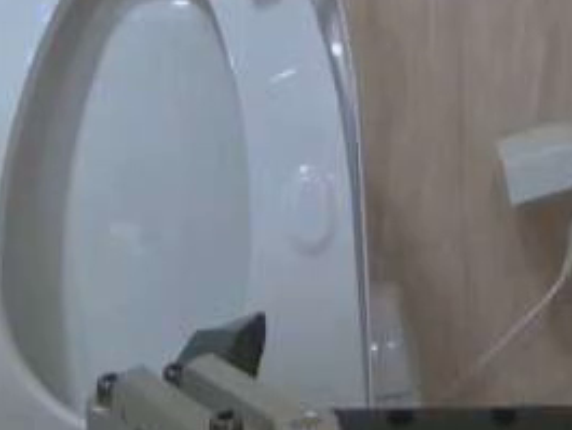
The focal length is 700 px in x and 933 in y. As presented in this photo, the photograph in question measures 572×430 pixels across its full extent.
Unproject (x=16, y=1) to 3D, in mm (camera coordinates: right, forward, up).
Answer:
(-225, 625, 137)

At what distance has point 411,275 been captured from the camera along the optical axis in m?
0.928

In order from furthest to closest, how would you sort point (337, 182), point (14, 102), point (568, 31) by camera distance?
1. point (568, 31)
2. point (14, 102)
3. point (337, 182)

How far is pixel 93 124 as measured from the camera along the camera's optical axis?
64.7 cm

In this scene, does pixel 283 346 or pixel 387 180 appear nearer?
pixel 283 346

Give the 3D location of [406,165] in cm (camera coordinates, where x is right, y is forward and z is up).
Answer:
(15.8, 90.8, 4.9)

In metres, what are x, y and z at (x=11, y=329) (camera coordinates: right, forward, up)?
(-0.222, 0.631, -0.068)

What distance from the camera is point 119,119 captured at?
645mm

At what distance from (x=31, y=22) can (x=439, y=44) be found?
1.578ft

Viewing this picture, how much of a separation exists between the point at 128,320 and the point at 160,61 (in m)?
0.172

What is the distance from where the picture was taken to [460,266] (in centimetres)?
91.5

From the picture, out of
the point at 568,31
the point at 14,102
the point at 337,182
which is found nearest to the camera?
the point at 337,182

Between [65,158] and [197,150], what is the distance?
0.375 ft

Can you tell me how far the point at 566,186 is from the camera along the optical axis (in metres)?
0.742

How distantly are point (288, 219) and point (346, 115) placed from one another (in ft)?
0.248

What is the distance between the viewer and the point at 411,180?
910mm

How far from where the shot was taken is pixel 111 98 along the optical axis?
0.645m

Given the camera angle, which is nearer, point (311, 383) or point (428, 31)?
point (311, 383)

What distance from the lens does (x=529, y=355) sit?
91.0cm

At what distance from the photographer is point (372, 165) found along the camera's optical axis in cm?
91.2

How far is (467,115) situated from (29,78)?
51.8 cm

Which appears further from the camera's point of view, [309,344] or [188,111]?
[188,111]

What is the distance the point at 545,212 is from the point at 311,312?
463mm
